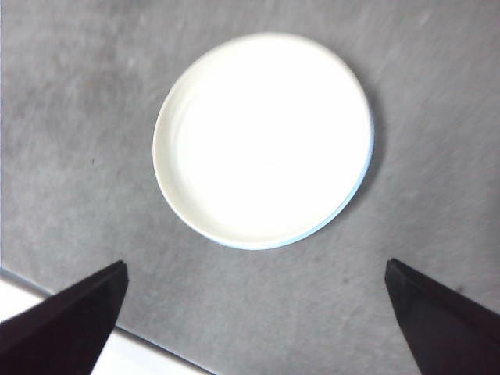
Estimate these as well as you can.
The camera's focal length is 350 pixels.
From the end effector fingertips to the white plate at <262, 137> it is 0.238 metres.
